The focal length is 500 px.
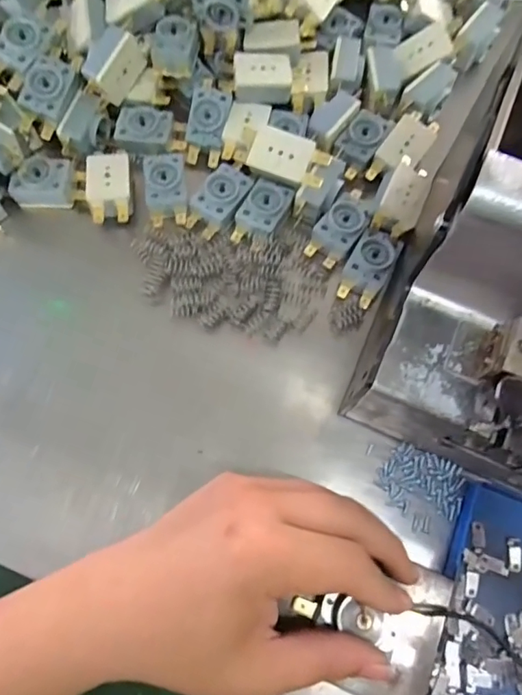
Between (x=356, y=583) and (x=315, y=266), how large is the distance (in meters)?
0.189

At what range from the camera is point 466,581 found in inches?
10.31

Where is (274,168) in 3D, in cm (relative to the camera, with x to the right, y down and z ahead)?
(0.8, -11.2, 31.1)

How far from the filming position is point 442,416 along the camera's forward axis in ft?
0.704

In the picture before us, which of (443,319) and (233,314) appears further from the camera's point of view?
(233,314)

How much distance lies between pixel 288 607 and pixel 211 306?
171mm

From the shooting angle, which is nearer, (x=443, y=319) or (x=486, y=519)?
(x=443, y=319)

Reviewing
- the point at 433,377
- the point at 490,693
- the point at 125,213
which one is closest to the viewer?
the point at 433,377

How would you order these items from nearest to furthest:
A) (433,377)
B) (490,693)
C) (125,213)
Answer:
(433,377) → (490,693) → (125,213)

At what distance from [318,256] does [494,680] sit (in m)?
0.250

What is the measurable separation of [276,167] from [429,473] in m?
0.206

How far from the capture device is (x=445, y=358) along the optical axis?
22.1 centimetres

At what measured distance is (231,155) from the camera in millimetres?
329

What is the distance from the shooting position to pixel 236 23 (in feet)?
1.072

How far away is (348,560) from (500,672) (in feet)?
0.395

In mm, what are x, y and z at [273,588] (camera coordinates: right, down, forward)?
(5, 94, 193)

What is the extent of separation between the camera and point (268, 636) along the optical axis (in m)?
0.208

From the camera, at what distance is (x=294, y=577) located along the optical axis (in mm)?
195

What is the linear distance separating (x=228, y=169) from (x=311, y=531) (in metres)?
0.231

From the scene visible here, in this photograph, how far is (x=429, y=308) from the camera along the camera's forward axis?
229mm

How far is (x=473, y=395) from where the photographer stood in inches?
8.55

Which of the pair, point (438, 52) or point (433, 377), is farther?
point (438, 52)

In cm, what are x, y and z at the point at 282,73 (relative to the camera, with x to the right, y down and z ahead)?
(1.4, -18.3, 33.0)
